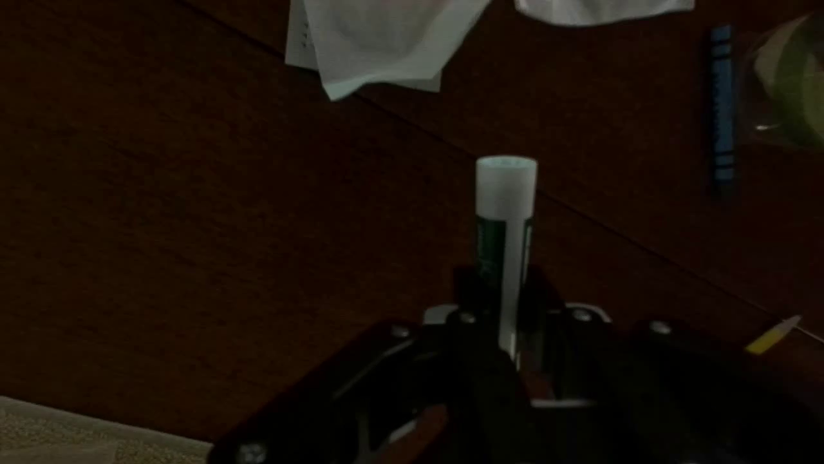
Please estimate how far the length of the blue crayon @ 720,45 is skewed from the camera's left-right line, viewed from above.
79°.
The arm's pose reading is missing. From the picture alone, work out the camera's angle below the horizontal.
74°.
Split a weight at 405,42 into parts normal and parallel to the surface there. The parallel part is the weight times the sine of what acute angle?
17°.
